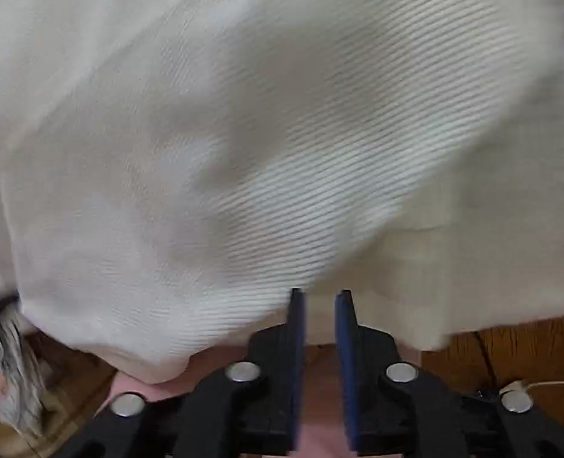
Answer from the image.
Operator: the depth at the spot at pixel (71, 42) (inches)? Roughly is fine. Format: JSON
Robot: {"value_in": 6}
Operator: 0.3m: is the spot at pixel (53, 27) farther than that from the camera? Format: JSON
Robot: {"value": false}
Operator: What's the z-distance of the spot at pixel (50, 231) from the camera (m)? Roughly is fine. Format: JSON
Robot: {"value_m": 0.21}
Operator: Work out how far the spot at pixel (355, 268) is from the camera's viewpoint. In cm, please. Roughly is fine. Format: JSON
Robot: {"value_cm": 16}
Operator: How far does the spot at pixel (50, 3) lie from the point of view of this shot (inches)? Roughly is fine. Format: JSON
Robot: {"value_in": 6}
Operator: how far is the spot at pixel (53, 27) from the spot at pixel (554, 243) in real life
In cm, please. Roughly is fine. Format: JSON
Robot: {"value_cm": 26}
